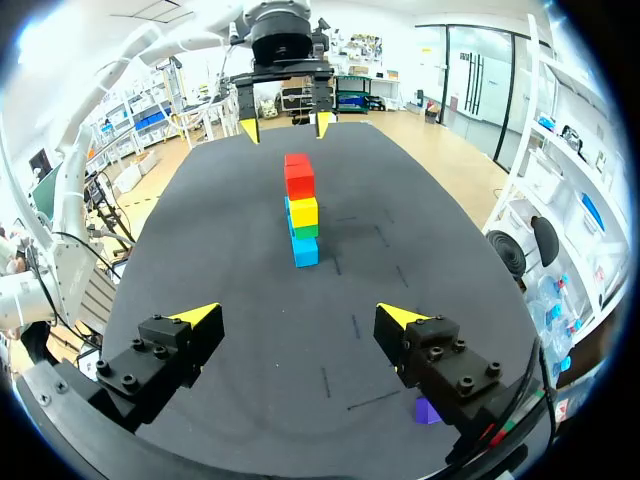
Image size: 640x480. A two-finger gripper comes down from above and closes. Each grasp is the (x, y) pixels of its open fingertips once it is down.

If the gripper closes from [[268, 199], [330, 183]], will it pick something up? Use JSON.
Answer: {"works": true}

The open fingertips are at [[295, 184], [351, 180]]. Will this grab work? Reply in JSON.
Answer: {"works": false, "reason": "finger_hits_object"}

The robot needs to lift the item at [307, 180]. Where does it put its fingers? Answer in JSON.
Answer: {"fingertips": [[278, 195], [322, 189]]}

